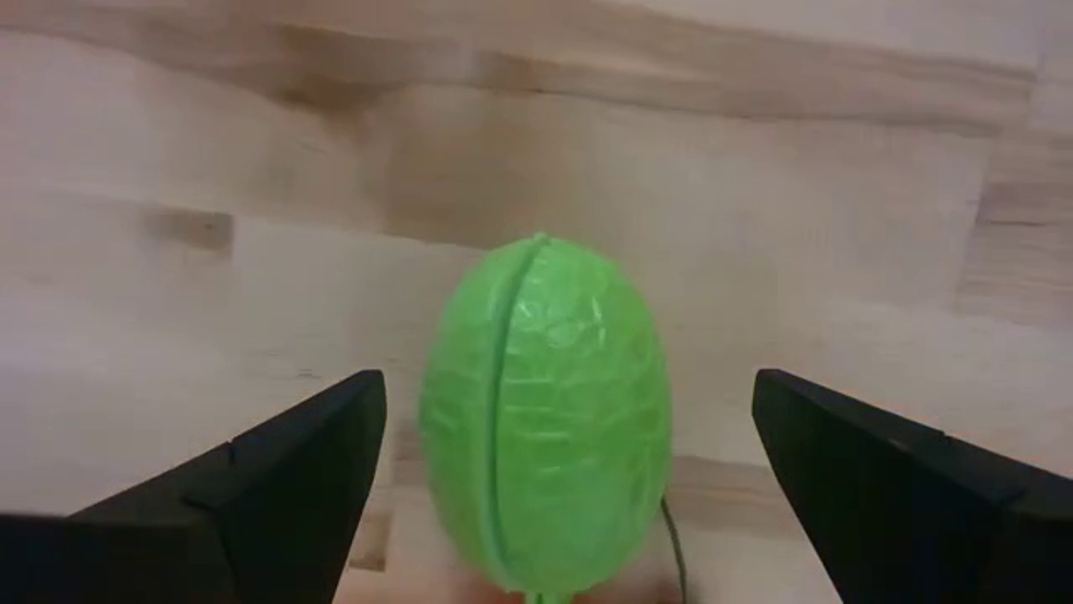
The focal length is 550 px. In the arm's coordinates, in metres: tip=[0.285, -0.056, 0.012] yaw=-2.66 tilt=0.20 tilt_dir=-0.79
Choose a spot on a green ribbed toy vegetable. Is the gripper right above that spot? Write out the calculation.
Green ribbed toy vegetable: at (545, 411)
Going straight down, the gripper lands at: (586, 391)
Gap right in the image: about -0.007 m
Gap up in the image: about 0.001 m
Image right, in the arm's axes = (cos(yaw), sin(yaw)) = (cos(-2.66), sin(-2.66)) = (-0.886, -0.463)
Image up, in the arm's axes = (-sin(yaw), cos(yaw)) = (0.463, -0.886)
Move = gap right * image right + gap up * image up = -0.007 * (-0.886, -0.463) + 0.001 * (0.463, -0.886) = (0.007, 0.002) m
Goal = tip + move = (0.285, -0.056) + (0.007, 0.002) = (0.292, -0.054) m
Length of the move = sqrt(0.007^2 + 0.002^2) = 0.007 m
Lined up (within 0.02 m)? 0.007 < 0.02, so yes
